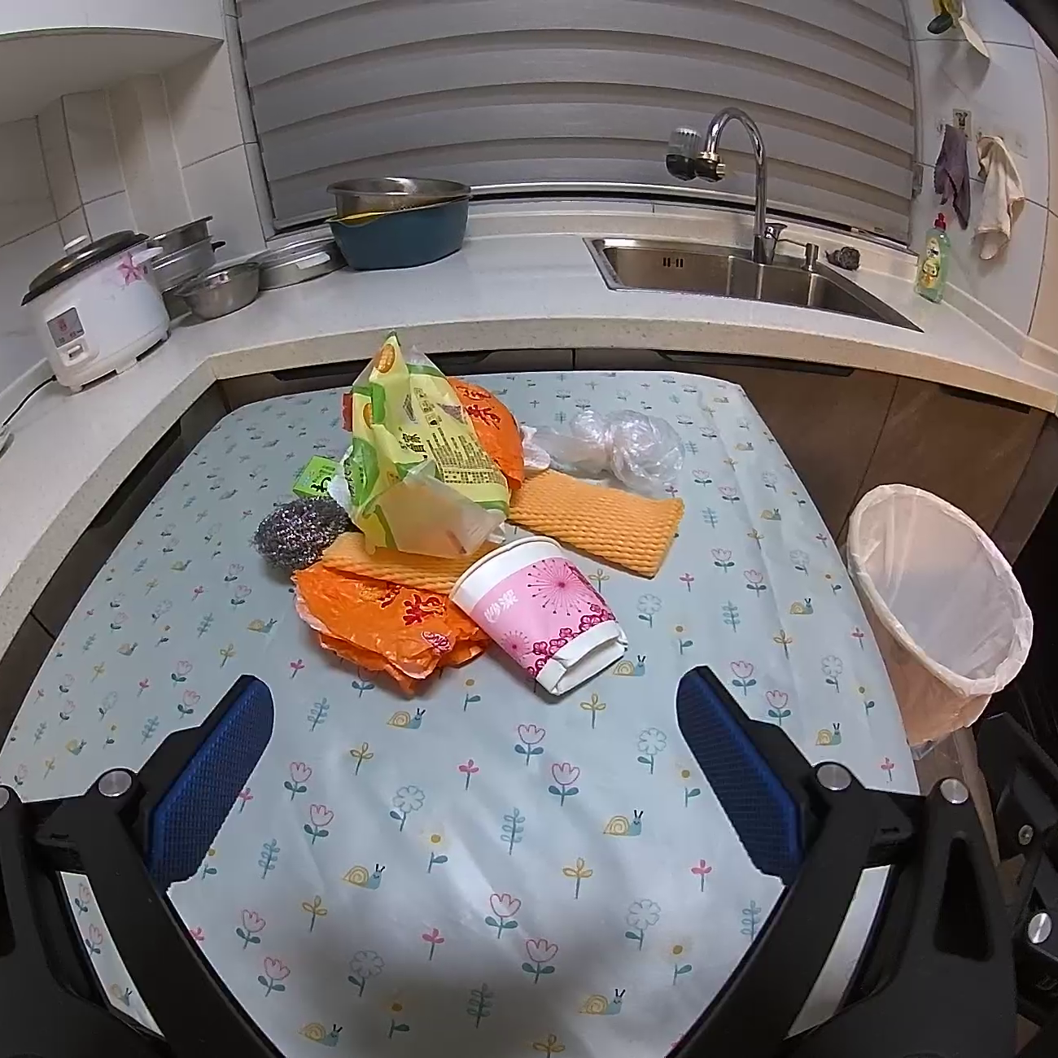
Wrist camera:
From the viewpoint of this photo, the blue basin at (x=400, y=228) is 752 mm away.
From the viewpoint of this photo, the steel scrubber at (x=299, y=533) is 349 mm away.
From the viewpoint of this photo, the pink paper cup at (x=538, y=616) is 279 mm away.
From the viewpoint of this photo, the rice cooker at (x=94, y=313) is 569 mm away.
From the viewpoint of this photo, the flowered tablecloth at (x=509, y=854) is 211 mm away.
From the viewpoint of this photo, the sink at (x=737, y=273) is 856 mm away.
